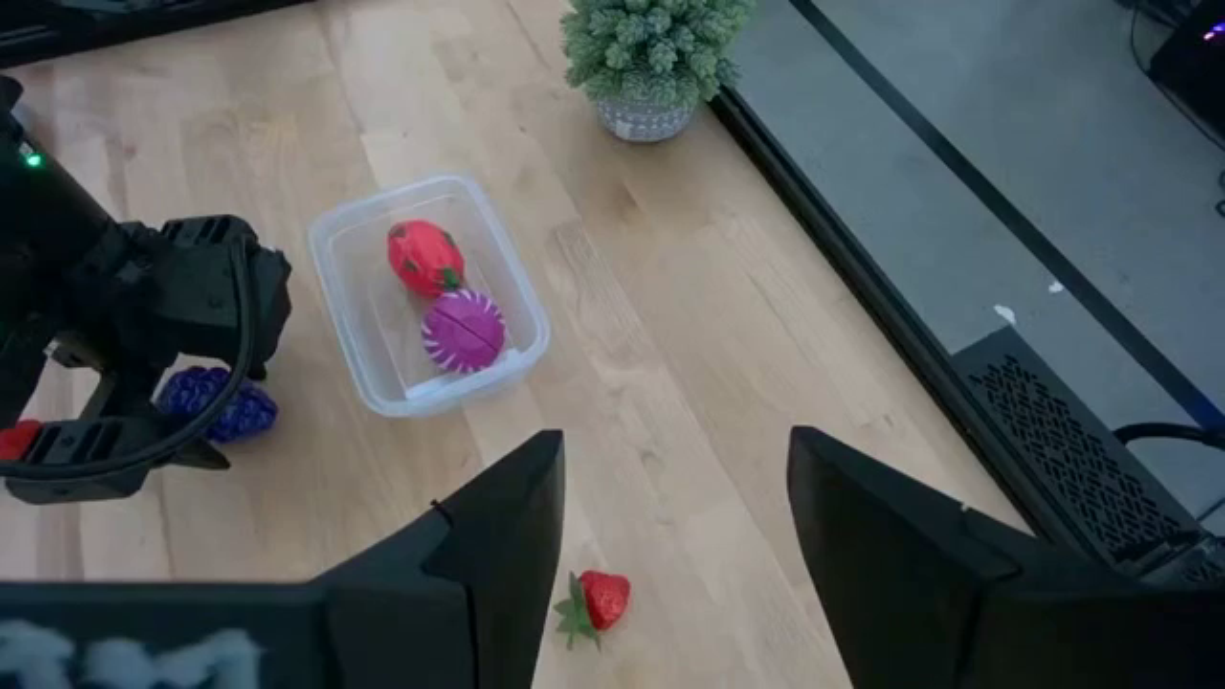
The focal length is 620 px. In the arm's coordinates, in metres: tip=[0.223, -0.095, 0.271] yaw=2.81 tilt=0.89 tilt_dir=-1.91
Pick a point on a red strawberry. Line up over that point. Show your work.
Red strawberry: pixel (605, 586)
Going straight down, the gripper lands at: (627, 633)
Error right in the image ≈ -0.013 m
Error up in the image ≈ 0.022 m
Image right, in the arm's axes = (cos(yaw), sin(yaw)) = (cos(2.81), sin(2.81)) = (-0.946, 0.326)
Image up, in the arm's axes = (-sin(yaw), cos(yaw)) = (-0.326, -0.946)
Move = error right · image right + error up · image up = -0.013 · (-0.946, 0.326) + 0.022 · (-0.326, -0.946) = (0.005, -0.025) m
Target = tip + move = (0.223, -0.095) + (0.005, -0.025) = (0.228, -0.120) m
Length of the move = √(0.005² + (-0.025)²) = 0.025 m
Lined up to begin with (within 0.02 m)? 0.025 ≥ 0.02, so no
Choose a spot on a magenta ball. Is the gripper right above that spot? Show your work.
Magenta ball: pixel (462, 326)
Going straight down, the gripper lands at: (627, 633)
Error right in the image ≈ -0.105 m
Error up in the image ≈ 0.173 m
Image right, in the arm's axes = (cos(yaw), sin(yaw)) = (cos(2.81), sin(2.81)) = (-0.946, 0.326)
Image up, in the arm's axes = (-sin(yaw), cos(yaw)) = (-0.326, -0.946)
Move = error right · image right + error up · image up = -0.105 · (-0.946, 0.326) + 0.173 · (-0.326, -0.946) = (0.043, -0.198) m
Target = tip + move = (0.223, -0.095) + (0.043, -0.198) = (0.266, -0.293) m
Length of the move = √(0.043² + (-0.198)²) = 0.203 m
Lined up (within 0.02 m)? 0.203 ≥ 0.02, so no
